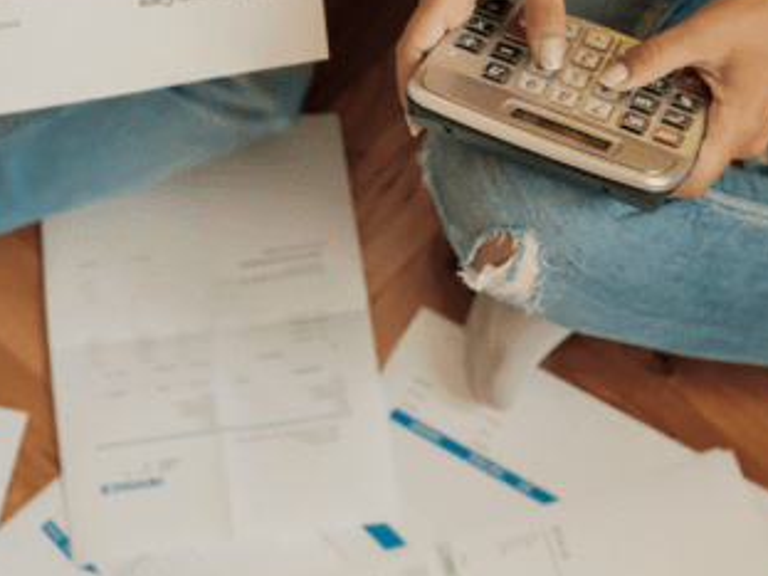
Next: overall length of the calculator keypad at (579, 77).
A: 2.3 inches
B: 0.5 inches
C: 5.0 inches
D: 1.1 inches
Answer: C
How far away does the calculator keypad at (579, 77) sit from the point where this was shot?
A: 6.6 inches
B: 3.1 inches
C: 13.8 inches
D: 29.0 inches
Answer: D
